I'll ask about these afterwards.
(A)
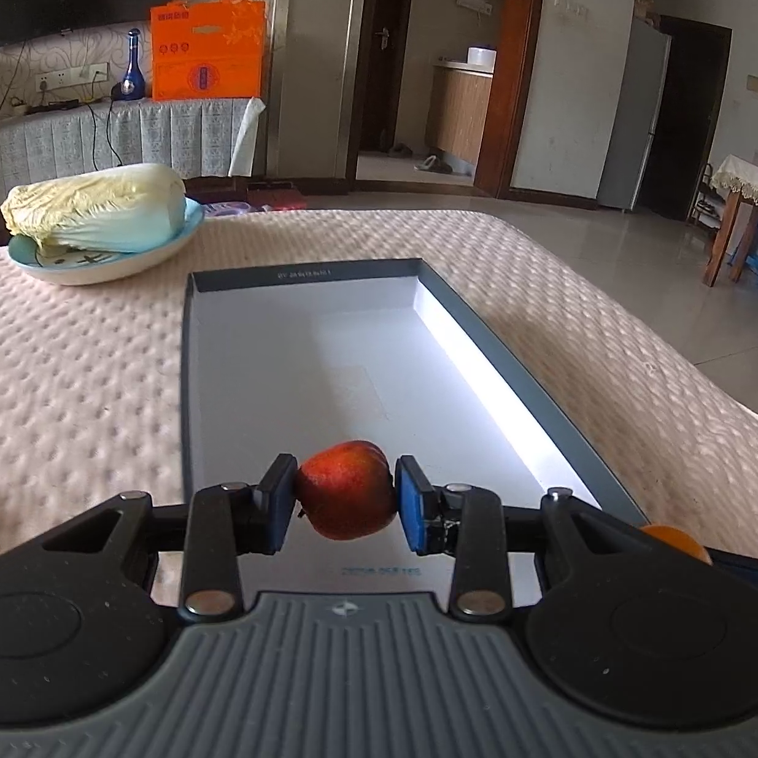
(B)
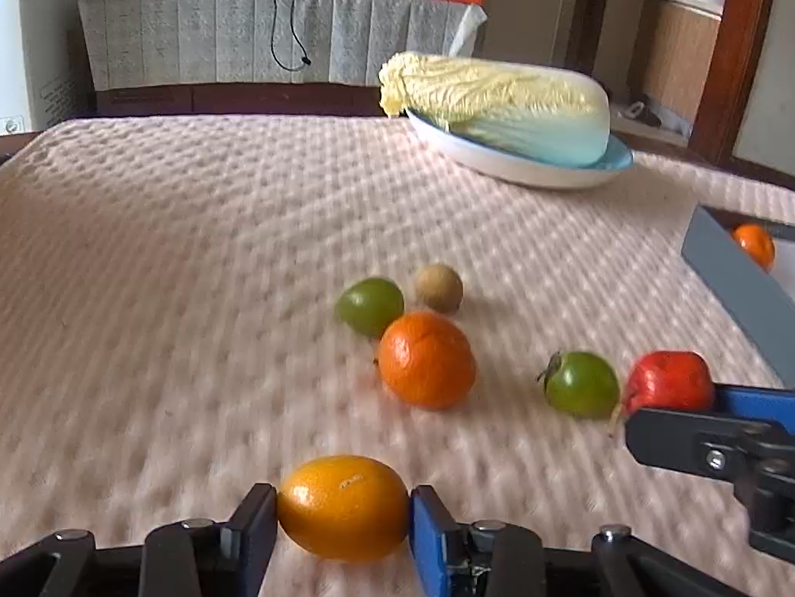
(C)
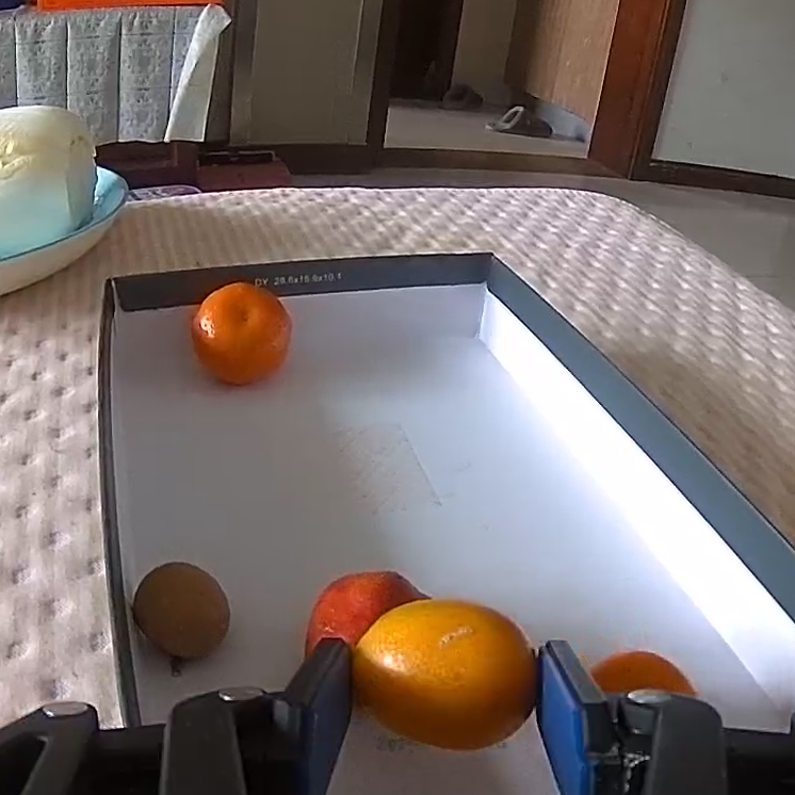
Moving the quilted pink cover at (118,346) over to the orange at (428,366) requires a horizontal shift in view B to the right.
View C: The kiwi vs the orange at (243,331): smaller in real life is the kiwi.
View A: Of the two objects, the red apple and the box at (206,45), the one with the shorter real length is the red apple.
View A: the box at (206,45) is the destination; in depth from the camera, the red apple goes farther
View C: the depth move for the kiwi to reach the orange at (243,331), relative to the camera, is farther
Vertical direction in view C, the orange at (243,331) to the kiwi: down.
